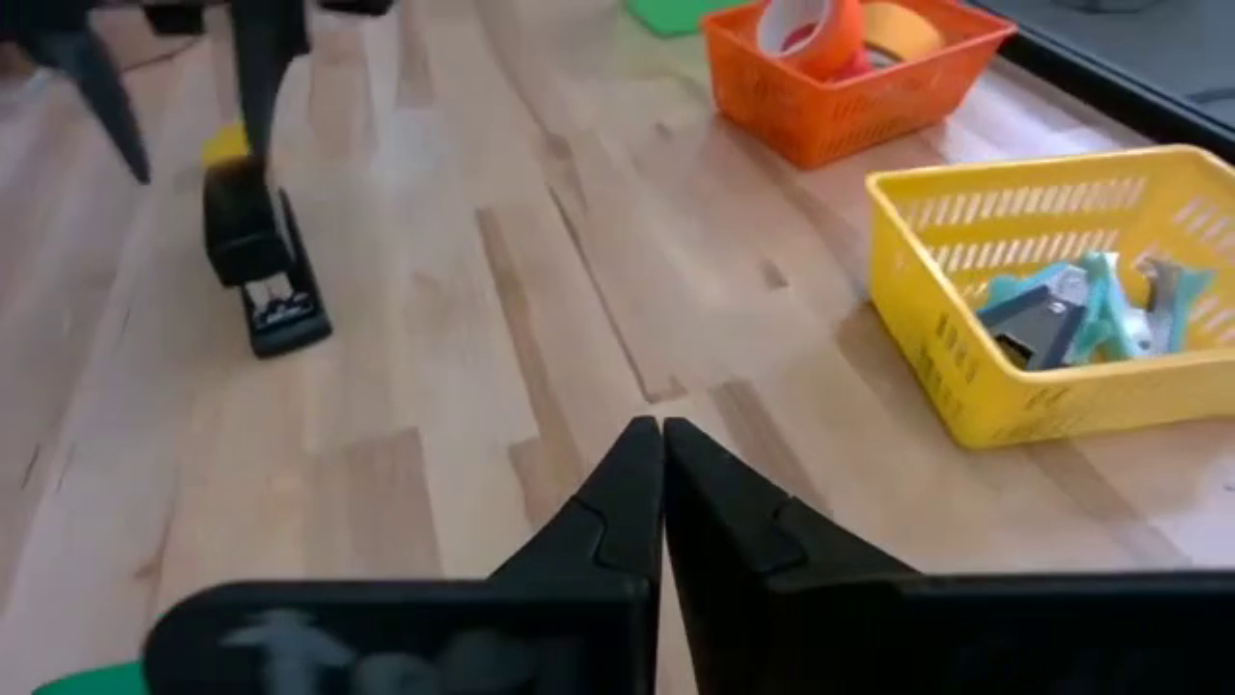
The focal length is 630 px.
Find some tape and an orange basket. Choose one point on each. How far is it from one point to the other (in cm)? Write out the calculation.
Tape: pixel (807, 31), depth: about 34.4 cm
Orange basket: pixel (817, 118), depth: about 33.0 cm
Offset across the image: about 5.3 cm
Depth offset = 34.4 - 33.0 = 1.4 cm
Total distance = sqrt(offset across the image^2 + depth offset^2) = sqrt(5.3^2 + 1.4^2) = 5.5 cm
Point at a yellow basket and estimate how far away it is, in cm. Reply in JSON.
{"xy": [975, 221], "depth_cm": 27.3}
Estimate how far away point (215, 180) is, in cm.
28.4
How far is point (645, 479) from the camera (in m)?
0.08
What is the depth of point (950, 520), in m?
0.21
